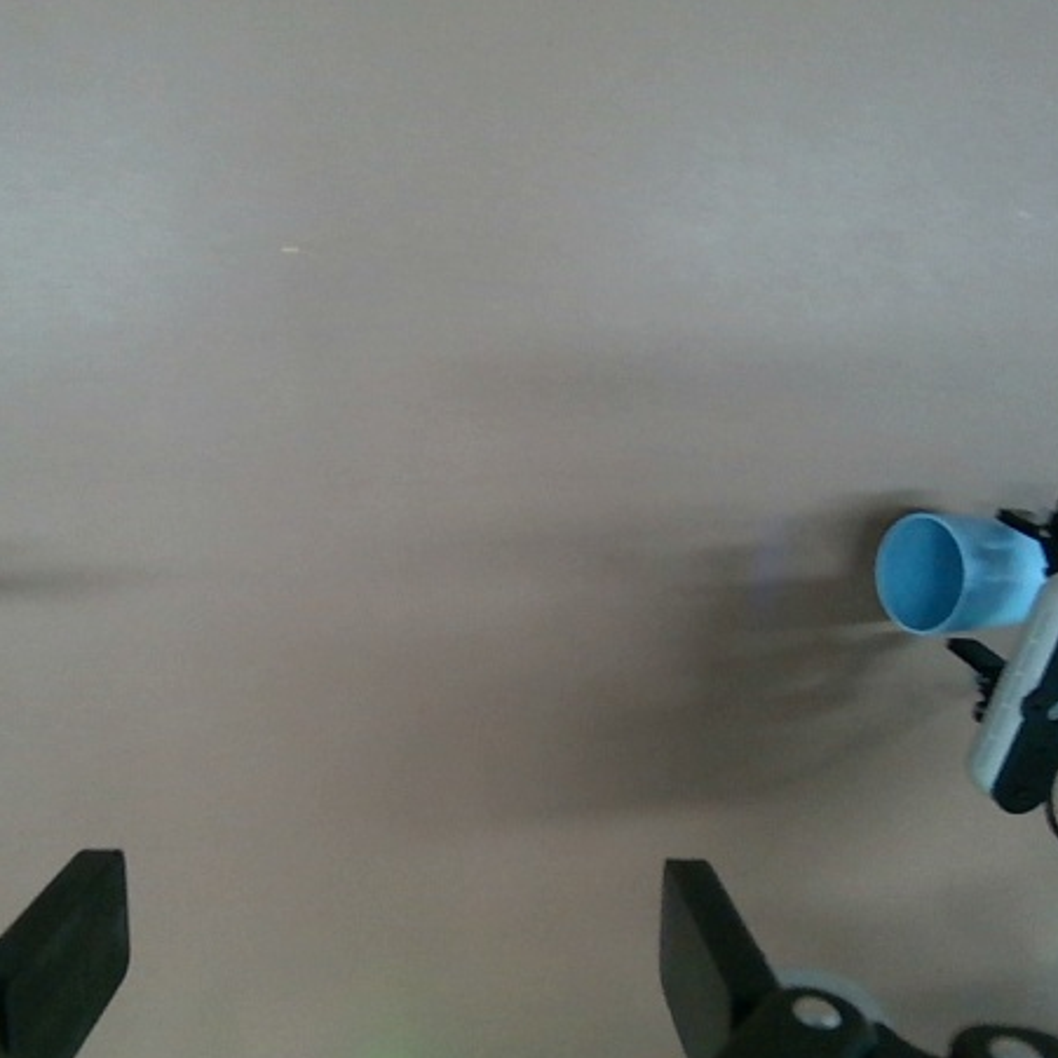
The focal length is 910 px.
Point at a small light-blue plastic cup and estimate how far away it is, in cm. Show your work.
Pixel: (953, 573)
Endpoints: (960, 517), (960, 632)
Apparent span = 632 - 517 = 115 px
Actual span ≈ 7.1 cm
Distance from the camera = focal length × actual span / apparent span = 910 × 7.1 / 115 = 56.2 cm
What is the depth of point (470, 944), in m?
0.653
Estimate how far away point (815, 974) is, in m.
0.707
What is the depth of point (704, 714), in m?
0.628
